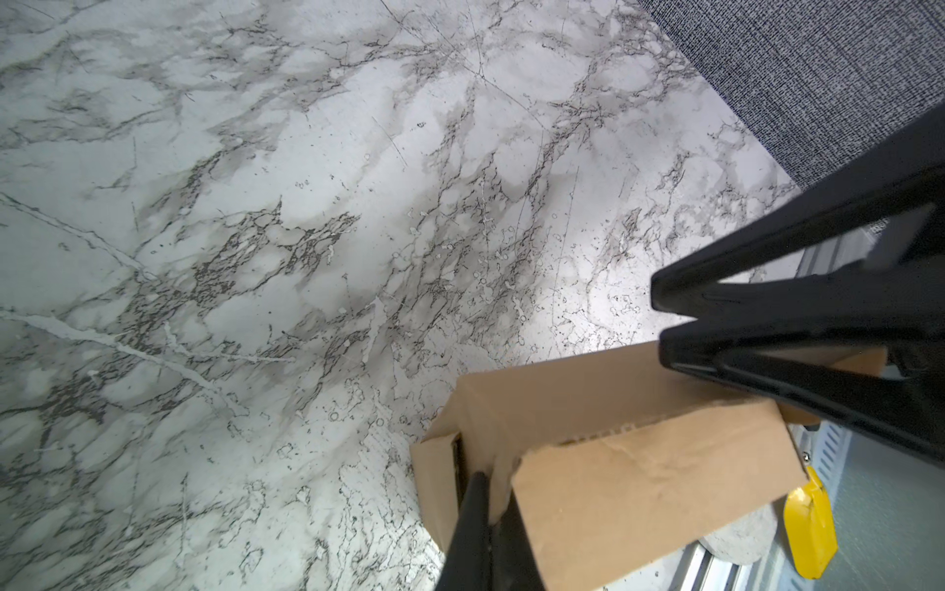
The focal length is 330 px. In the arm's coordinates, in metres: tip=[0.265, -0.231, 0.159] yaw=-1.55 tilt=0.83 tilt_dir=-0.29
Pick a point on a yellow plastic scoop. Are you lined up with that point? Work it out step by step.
Yellow plastic scoop: at (808, 515)
Where the gripper would land if lowered straight down: (413, 449)
Gap right in the picture ≈ 0.359 m
Gap up in the picture ≈ -0.061 m
Picture right, in the arm's axes = (cos(yaw), sin(yaw)) = (cos(-1.55), sin(-1.55)) = (0.021, -1.000)
Picture up, in the arm's axes = (-sin(yaw), cos(yaw)) = (1.000, 0.021)
Move = gap right × picture right + gap up × picture up = 0.359 × (0.021, -1.000) + (-0.061) × (1.000, 0.021) = (-0.053, -0.360) m
Target = tip + move = (0.265, -0.231) + (-0.053, -0.360) = (0.212, -0.591) m
Distance to move = √((-0.053)² + (-0.360)²) = 0.364 m
Lined up (within 0.02 m)? 0.364 ≥ 0.02, so no
